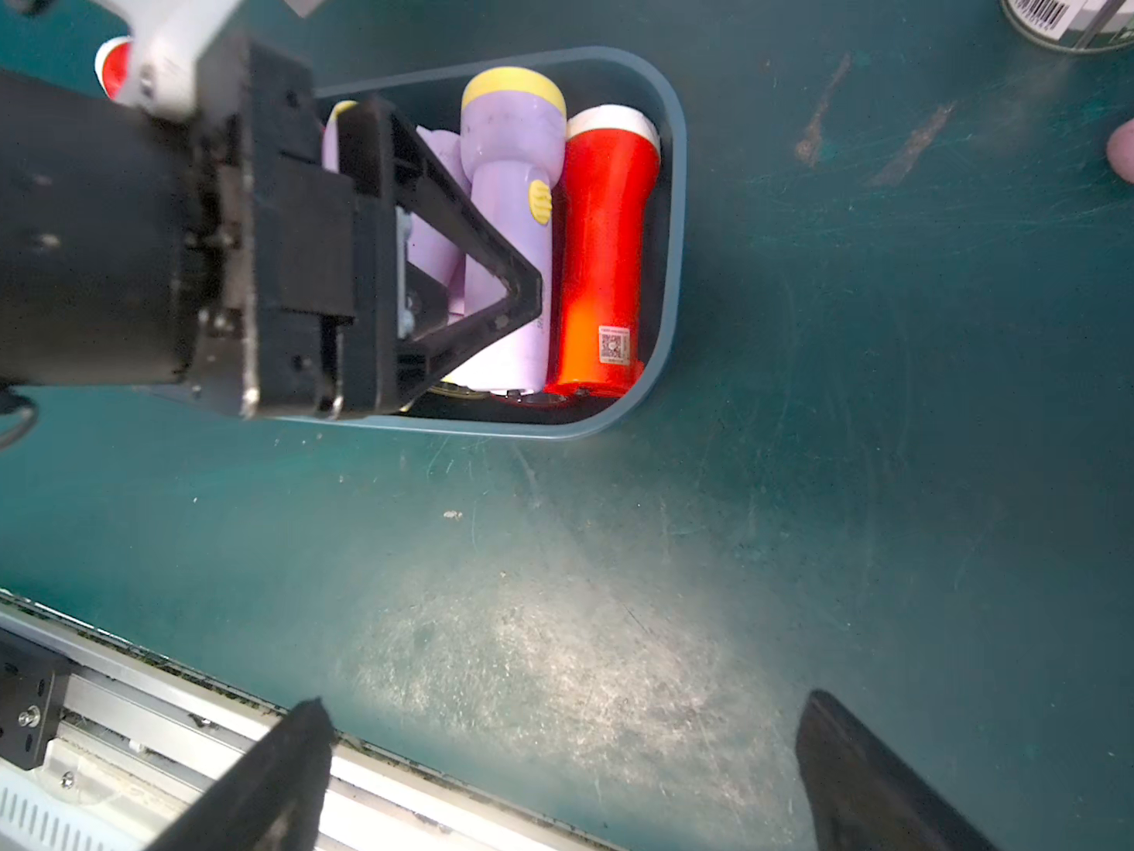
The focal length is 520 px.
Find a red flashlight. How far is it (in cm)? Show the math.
Pixel: (612, 156)
Endpoints: (563, 247), (641, 254)
Apparent size = √((641 − 563)² + (254 − 247)²) = 78 px
Real size ≈ 3.5 cm
Depth = focal length × real size / apparent size = 520 × 3.5 / 78 = 23.3 cm
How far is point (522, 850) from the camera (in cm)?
26.3
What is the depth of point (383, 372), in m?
0.127
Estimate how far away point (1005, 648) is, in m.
0.219
